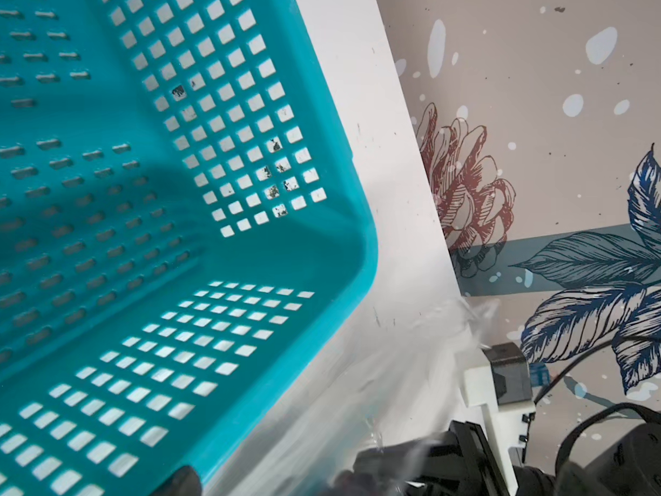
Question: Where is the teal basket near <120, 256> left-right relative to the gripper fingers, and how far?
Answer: It's 0.14 metres to the left.

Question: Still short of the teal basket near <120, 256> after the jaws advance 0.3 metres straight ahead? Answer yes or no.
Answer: no

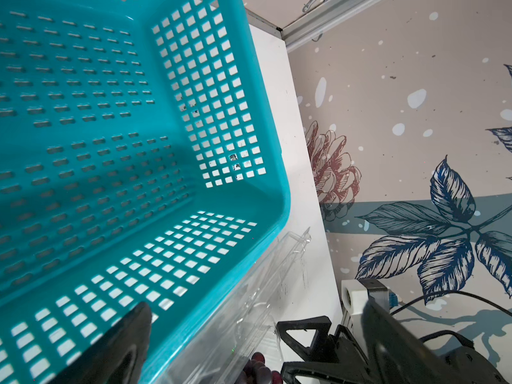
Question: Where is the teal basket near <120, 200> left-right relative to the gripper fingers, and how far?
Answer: It's 0.12 metres to the left.

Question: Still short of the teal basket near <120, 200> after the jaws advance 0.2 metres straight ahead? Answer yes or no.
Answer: no

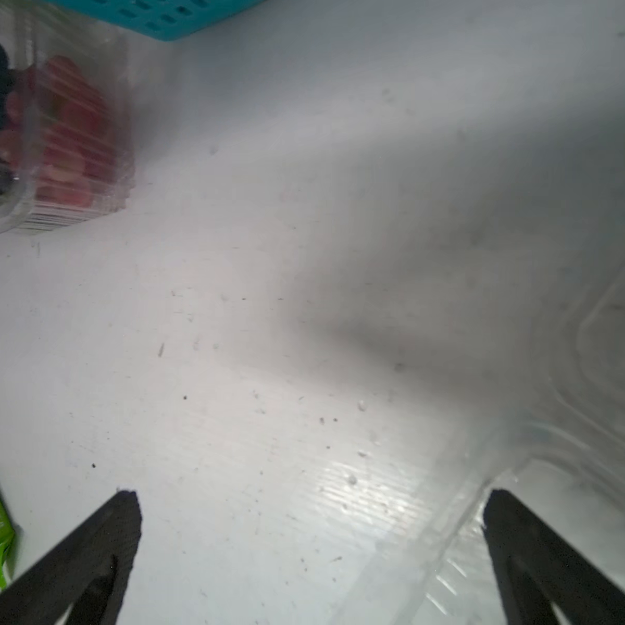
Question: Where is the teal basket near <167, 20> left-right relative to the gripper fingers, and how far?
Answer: It's 0.07 metres to the left.

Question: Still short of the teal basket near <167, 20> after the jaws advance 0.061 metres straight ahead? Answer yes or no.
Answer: yes

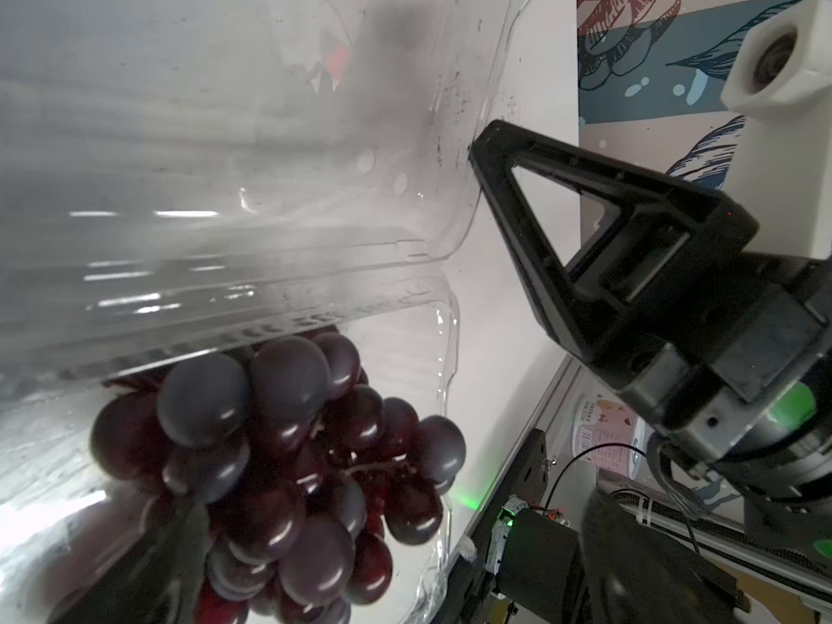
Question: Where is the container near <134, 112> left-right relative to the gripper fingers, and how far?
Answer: It's 0.07 metres to the left.

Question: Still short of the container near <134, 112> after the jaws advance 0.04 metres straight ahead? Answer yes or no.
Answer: yes

